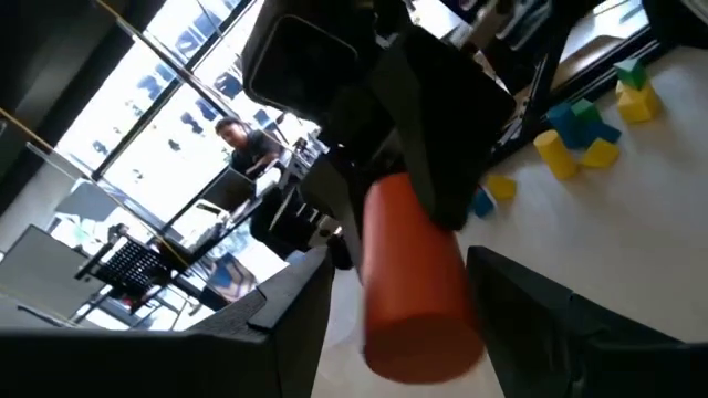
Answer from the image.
I'm trying to tell which is farther from the camera, the spot at pixel <331, 344> or the spot at pixel <33, 258>. Format: JSON
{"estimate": "spot at pixel <33, 258>"}
I want to know how far the spot at pixel <571, 48> is from the camera. (in centimetres) Format: JSON
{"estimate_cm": 66.2}
Tell me which of the spot at pixel <357, 359> and the spot at pixel <6, 245> sits nearer to the lens. Format: JSON
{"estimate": "spot at pixel <357, 359>"}
Which object, the spot at pixel <408, 27> or the spot at pixel <527, 223>, has more distance to the camera? Format: JSON
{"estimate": "spot at pixel <527, 223>"}
How far would I have to move to get from the spot at pixel <6, 245> to the spot at pixel <357, 359> in a straight line in centimetres? Format: JSON
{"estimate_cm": 467.2}
